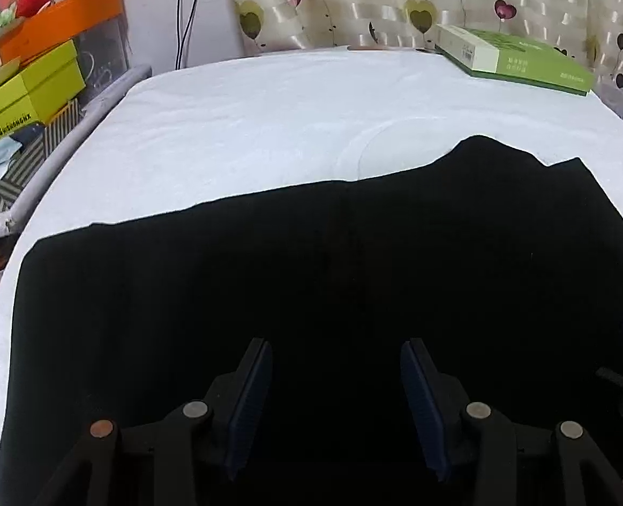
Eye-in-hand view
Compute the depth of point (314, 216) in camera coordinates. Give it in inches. 6.7 in
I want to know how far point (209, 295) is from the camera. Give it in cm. 14.6 cm
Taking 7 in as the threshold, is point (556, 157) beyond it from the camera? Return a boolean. true
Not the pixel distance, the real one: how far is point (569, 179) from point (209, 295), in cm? 24.9 cm
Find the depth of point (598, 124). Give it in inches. 11.0 in
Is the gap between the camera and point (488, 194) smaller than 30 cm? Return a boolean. true
